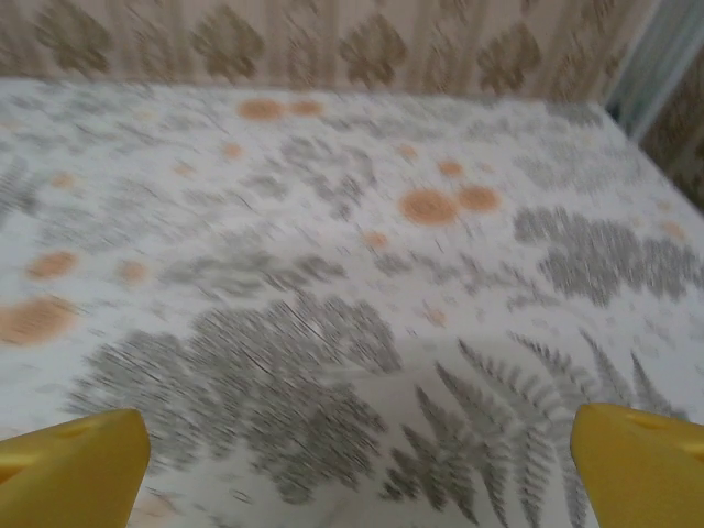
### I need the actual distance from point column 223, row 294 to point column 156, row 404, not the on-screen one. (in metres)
0.068 m

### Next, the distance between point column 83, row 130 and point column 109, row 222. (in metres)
0.121 m

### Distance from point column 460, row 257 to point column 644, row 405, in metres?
0.125 m

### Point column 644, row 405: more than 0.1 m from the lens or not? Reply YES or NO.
YES

